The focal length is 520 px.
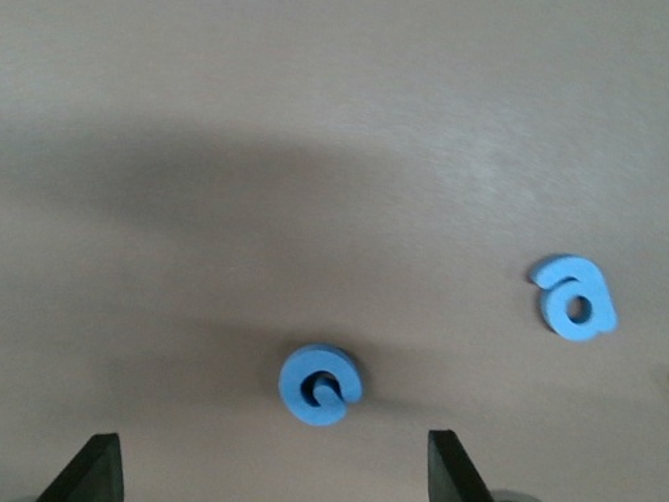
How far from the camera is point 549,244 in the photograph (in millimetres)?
203

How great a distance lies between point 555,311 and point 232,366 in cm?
12.9

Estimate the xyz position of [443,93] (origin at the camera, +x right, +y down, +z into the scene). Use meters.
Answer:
(0.040, -0.059, 0.195)

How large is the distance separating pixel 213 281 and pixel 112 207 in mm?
50

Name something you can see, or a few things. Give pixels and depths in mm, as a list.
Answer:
- table (272, 489): 221 mm

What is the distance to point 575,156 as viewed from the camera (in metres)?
0.198

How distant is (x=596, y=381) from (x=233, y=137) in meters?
0.173

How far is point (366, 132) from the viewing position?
198mm

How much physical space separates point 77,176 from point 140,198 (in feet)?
0.089

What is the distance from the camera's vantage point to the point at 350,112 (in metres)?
0.197

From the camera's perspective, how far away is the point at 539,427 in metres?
0.215

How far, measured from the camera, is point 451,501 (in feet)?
0.407

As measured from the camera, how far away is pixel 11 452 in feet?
0.726

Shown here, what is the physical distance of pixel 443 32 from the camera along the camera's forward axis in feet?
0.630

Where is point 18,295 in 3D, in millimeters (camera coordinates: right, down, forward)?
(-132, 19, 210)
